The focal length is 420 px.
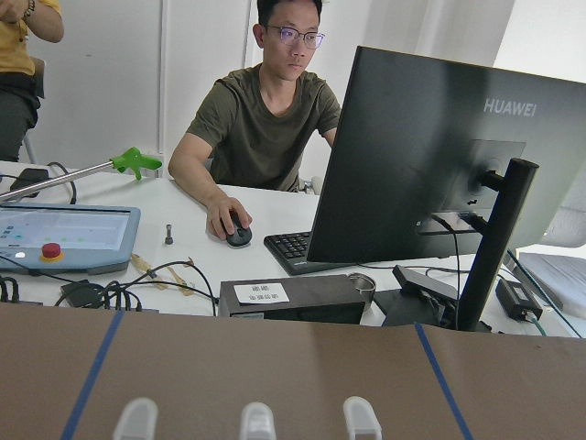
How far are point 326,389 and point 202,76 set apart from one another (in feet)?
6.707

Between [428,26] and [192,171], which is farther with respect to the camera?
[428,26]

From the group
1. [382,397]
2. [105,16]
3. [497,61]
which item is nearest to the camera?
[382,397]

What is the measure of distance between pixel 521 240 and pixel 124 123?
2.067 m

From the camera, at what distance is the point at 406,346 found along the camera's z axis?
558 mm

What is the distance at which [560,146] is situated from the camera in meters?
0.705

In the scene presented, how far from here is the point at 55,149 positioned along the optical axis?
90.59 inches

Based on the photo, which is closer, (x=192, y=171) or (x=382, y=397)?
(x=382, y=397)

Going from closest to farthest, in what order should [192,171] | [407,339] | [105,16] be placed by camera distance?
1. [407,339]
2. [192,171]
3. [105,16]

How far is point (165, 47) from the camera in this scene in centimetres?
212.5

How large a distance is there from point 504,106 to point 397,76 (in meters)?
0.192

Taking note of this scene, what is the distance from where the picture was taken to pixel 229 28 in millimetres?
2132

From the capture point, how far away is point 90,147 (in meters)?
2.320

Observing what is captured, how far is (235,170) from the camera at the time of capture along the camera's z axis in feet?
4.629

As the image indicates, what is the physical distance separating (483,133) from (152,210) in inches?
28.67

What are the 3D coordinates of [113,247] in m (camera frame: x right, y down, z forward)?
(-0.336, 0.054, 0.786)

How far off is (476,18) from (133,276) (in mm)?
1726

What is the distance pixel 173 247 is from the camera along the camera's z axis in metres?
0.877

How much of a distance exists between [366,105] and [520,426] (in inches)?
16.24

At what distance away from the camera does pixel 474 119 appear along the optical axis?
0.604 metres

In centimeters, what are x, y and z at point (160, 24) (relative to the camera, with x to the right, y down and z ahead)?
(-65.6, -95.5, 208.0)

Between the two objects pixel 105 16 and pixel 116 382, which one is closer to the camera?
pixel 116 382

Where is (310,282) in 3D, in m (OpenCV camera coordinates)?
(0.029, 0.110, 0.724)
